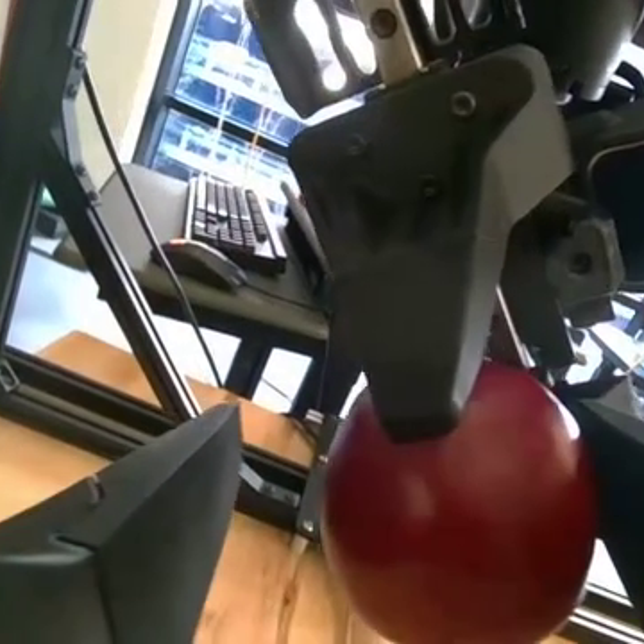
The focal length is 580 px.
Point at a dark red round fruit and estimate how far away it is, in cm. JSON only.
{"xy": [458, 519], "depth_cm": 8.0}
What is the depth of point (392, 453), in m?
0.085
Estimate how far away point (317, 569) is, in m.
0.468
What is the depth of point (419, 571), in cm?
8.1
